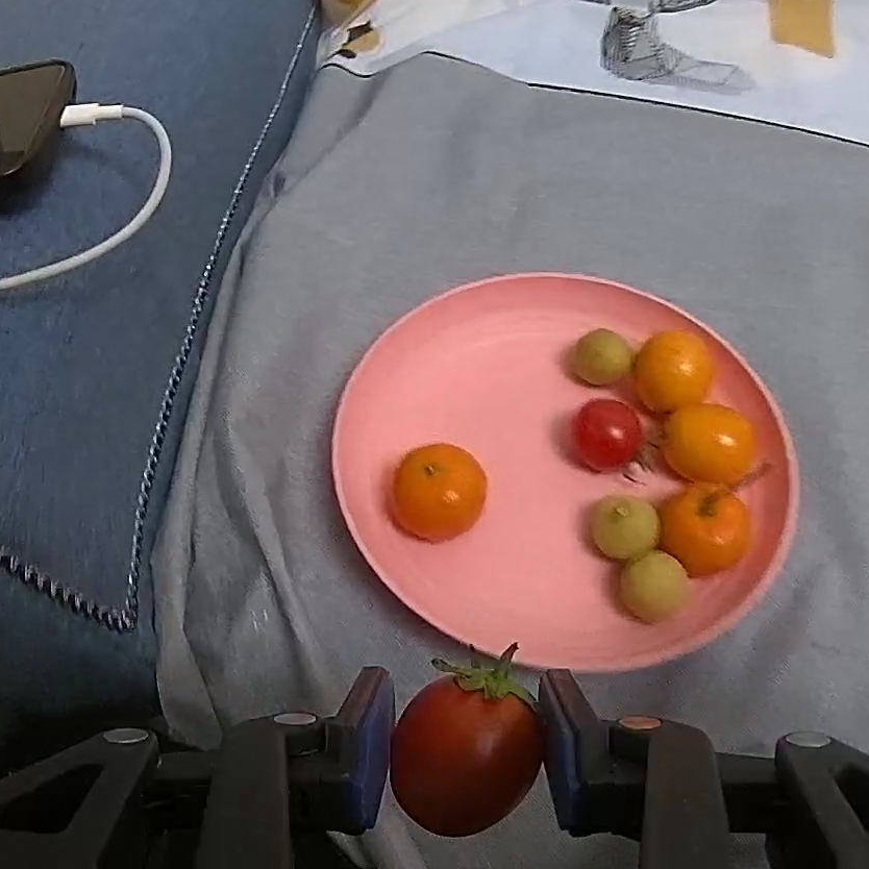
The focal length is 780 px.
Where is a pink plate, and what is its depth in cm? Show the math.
Pixel: (470, 368)
Edge pixels: (339, 402), (790, 540)
Size in the image = √((790 - 339)² + (540 - 402)²) = 472 px
Real size ≈ 19.8 cm
Depth = focal length · real size / size in the image = 780 · 19.8 / 472 = 32.7 cm
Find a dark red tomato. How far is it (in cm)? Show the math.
Pixel: (603, 429)
Edge pixels: (607, 399), (607, 470)
Size in the image = 470 - 399 = 71 px
Real size ≈ 3.0 cm
Depth = focal length · real size / size in the image = 780 · 3.0 / 71 = 33.0 cm
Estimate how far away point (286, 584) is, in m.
0.285
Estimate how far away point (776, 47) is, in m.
0.536
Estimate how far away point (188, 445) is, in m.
0.314
